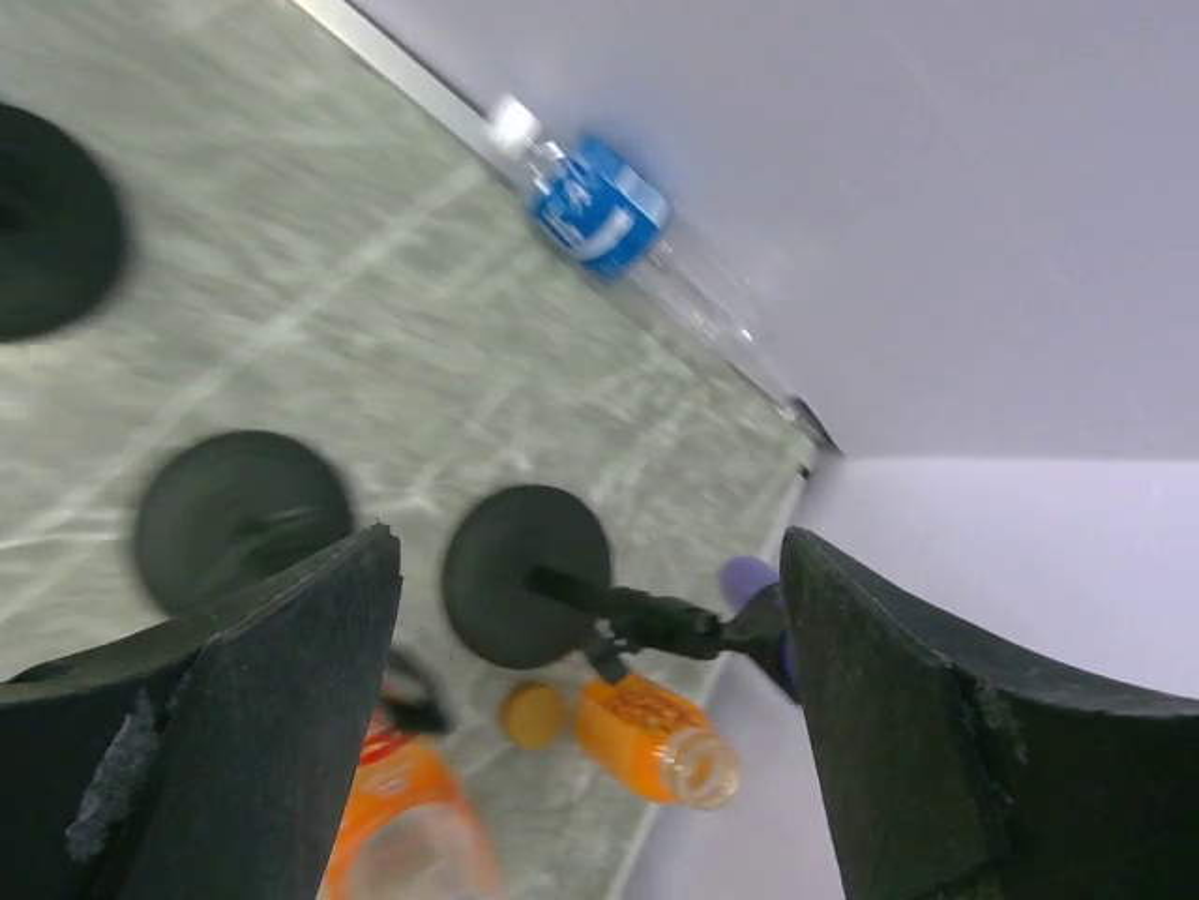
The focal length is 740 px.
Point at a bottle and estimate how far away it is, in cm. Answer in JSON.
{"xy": [647, 735], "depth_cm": 41.9}
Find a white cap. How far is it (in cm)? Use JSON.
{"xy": [514, 126], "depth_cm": 42.6}
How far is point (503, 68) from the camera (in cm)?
42.2
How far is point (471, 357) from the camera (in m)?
0.45
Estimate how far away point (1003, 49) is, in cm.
27.0
